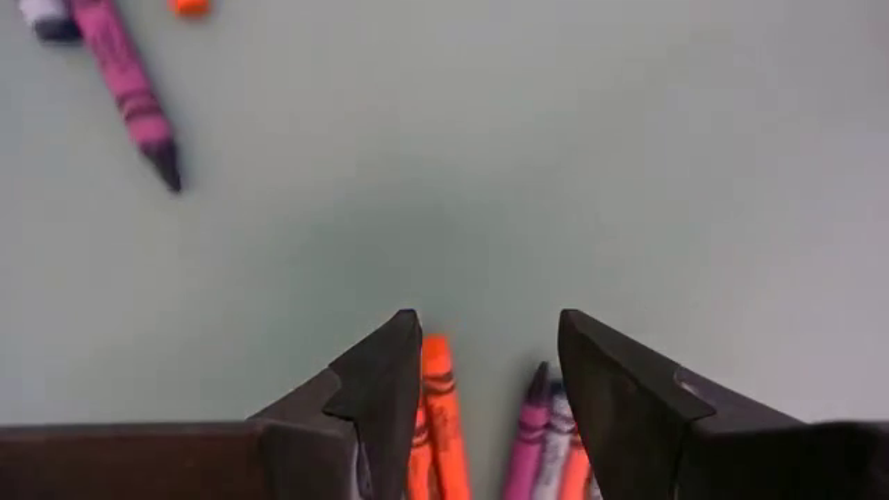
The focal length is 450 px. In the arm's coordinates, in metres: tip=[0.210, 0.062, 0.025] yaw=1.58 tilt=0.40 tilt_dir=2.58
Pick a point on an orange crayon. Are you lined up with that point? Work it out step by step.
Orange crayon: pixel (439, 386)
Going straight down, the gripper lands at: (448, 307)
Gap right in the picture ≈ -0.004 m
Gap up in the picture ≈ -0.026 m
Picture right, in the arm's axes = (cos(yaw), sin(yaw)) = (cos(1.58), sin(1.58)) = (-0.009, 1.000)
Picture up, in the arm's axes = (-sin(yaw), cos(yaw)) = (-1.000, -0.009)
Move = gap right * picture right + gap up * picture up = -0.004 * (-0.009, 1.000) + (-0.026) * (-1.000, -0.009) = (0.026, -0.004) m
Target = tip + move = (0.210, 0.062) + (0.026, -0.004) = (0.236, 0.058) m
Length of the move = sqrt(0.026^2 + (-0.004)^2) = 0.026 m
Lined up (within 0.02 m)? 0.026 >= 0.02, so no
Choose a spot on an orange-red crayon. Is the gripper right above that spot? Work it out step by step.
Orange-red crayon: pixel (421, 471)
Going straight down, the gripper lands at: (448, 307)
Gap right in the picture ≈ -0.010 m
Gap up in the picture ≈ -0.055 m
Picture right, in the arm's axes = (cos(yaw), sin(yaw)) = (cos(1.58), sin(1.58)) = (-0.009, 1.000)
Picture up, in the arm's axes = (-sin(yaw), cos(yaw)) = (-1.000, -0.009)
Move = gap right * picture right + gap up * picture up = -0.010 * (-0.009, 1.000) + (-0.055) * (-1.000, -0.009) = (0.055, -0.010) m
Target = tip + move = (0.210, 0.062) + (0.055, -0.010) = (0.265, 0.052) m
Length of the move = sqrt(0.055^2 + (-0.010)^2) = 0.056 m
Lined up (within 0.02 m)? 0.056 >= 0.02, so no
